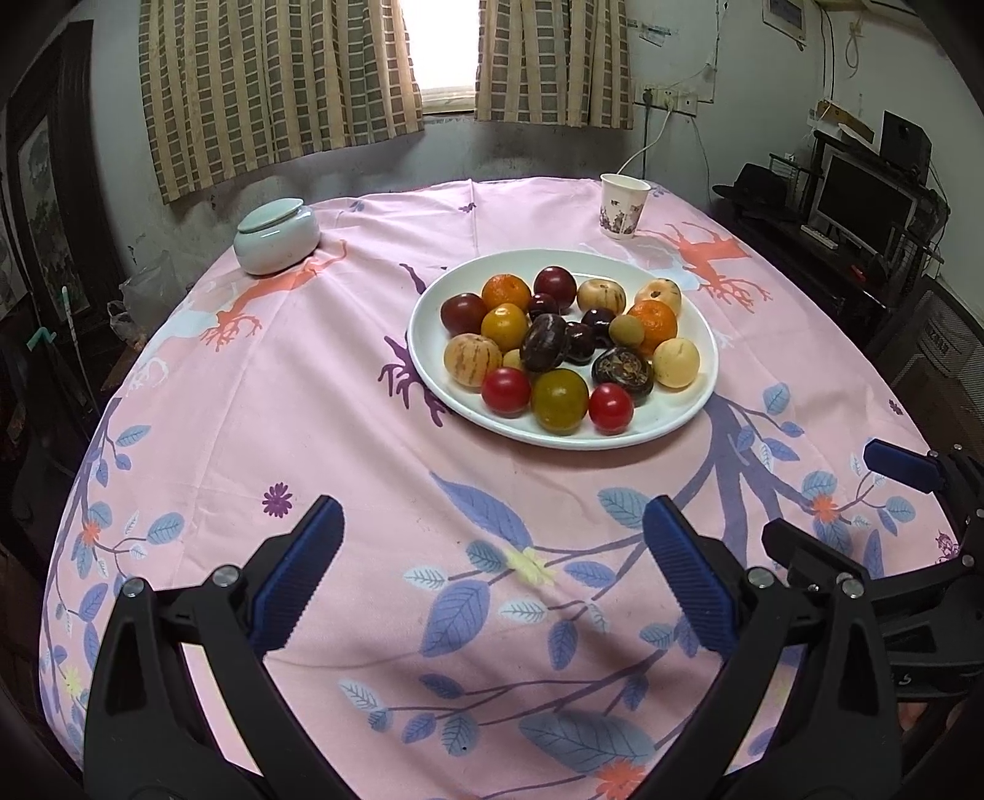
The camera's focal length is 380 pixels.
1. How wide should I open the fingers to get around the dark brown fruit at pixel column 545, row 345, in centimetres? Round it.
3 cm
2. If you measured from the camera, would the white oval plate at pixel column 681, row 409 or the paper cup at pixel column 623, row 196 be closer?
the white oval plate
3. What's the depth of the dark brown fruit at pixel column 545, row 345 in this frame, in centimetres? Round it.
24 cm
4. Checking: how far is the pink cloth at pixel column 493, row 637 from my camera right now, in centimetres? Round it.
16 cm
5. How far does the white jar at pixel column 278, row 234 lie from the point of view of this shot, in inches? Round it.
17 in
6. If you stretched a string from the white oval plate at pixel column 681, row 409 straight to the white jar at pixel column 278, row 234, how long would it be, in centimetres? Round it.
52 cm
